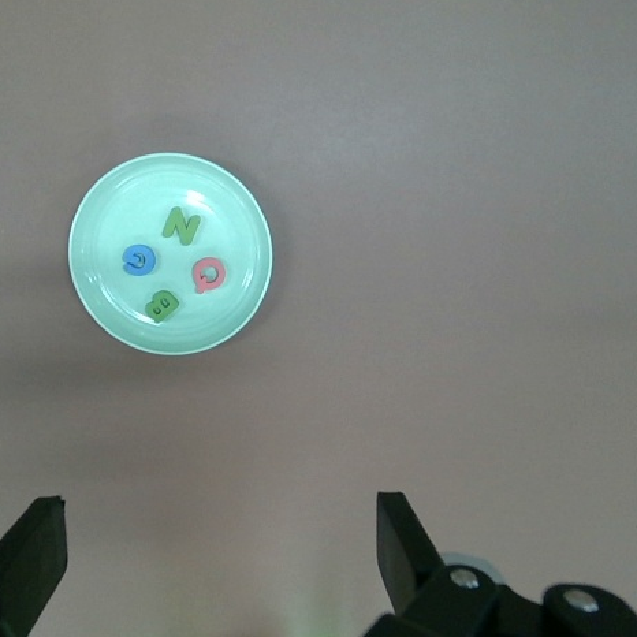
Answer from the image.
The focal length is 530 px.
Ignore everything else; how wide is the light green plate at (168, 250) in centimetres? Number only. 19.6
